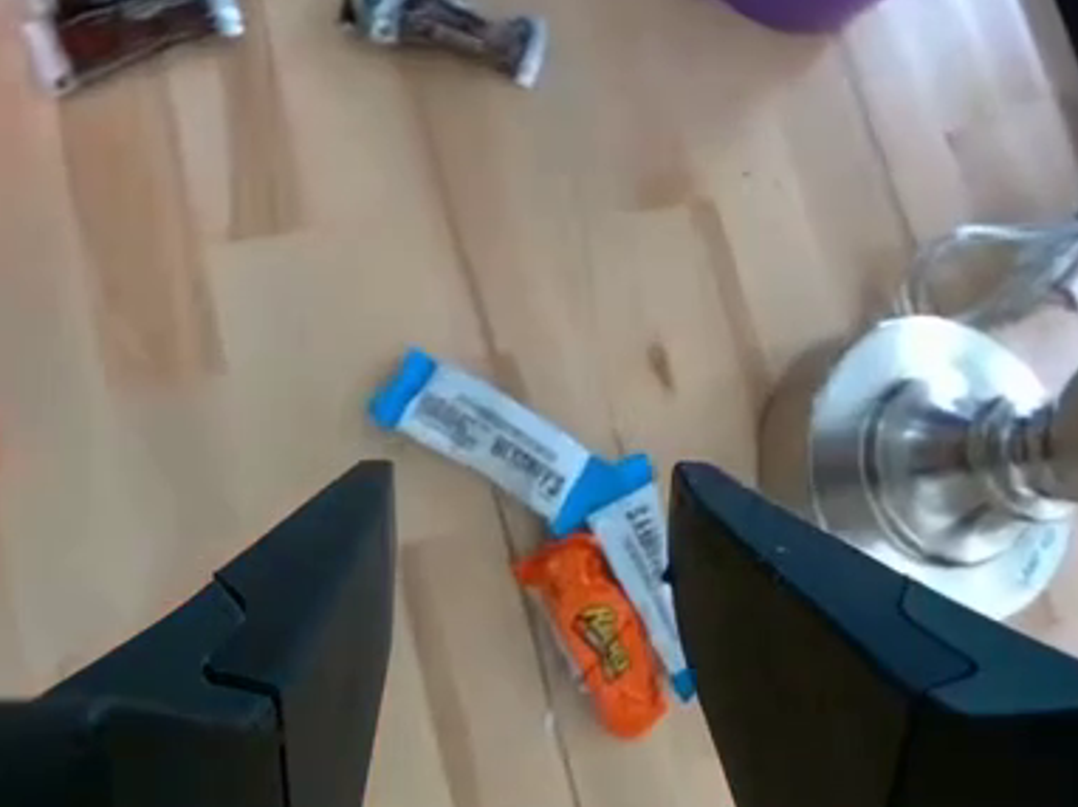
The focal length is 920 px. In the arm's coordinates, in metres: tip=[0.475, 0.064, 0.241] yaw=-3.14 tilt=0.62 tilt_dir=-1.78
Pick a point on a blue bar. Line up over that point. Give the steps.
Blue bar: pixel (478, 430)
Spot straight below the gripper: (394, 566)
Error right in the image ≈ 0.028 m
Error up in the image ≈ 0.049 m
Image right, in the arm's axes = (cos(yaw), sin(yaw)) = (cos(-3.14), sin(-3.14)) = (-1.000, -0.002)
Image up, in the arm's axes = (-sin(yaw), cos(yaw)) = (0.002, -1.000)
Move = error right × image right + error up × image up = 0.028 × (-1.000, -0.002) + 0.049 × (0.002, -1.000) = (-0.028, -0.049) m
Goal = tip + move = (0.475, 0.064) + (-0.028, -0.049) = (0.447, 0.015) m
Distance to move = √((-0.028)² + (-0.049)²) = 0.056 m
Lined up before the move (within 0.02 m)? 0.056 ≥ 0.02, so no
